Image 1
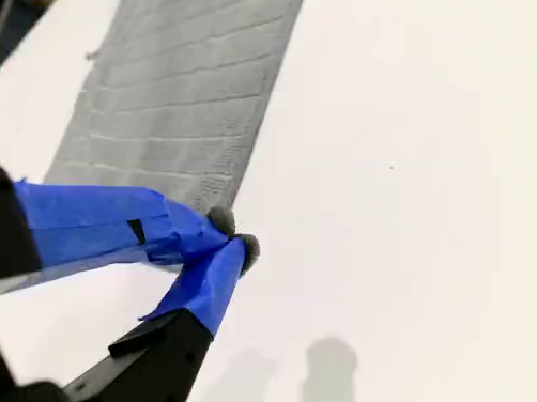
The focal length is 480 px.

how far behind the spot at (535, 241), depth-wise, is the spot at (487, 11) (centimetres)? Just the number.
4.0
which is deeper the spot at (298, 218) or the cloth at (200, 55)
cloth at (200, 55)
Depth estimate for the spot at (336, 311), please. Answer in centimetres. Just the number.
18.8
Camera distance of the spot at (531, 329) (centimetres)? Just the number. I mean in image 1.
14.1
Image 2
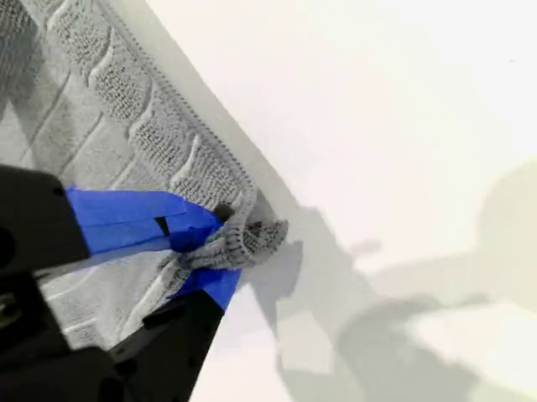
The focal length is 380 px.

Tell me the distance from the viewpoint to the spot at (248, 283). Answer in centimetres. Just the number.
17.8
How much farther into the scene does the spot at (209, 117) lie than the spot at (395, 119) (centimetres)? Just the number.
3.5
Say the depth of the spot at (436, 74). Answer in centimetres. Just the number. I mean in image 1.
19.4
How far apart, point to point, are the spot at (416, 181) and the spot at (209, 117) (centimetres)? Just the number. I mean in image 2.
8.9
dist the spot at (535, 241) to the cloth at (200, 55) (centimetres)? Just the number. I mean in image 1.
25.7
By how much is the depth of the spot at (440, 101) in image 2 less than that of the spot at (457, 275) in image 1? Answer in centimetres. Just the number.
3.9
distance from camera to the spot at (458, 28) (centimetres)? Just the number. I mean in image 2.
11.4
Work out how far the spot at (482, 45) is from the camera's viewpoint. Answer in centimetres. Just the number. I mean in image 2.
11.3
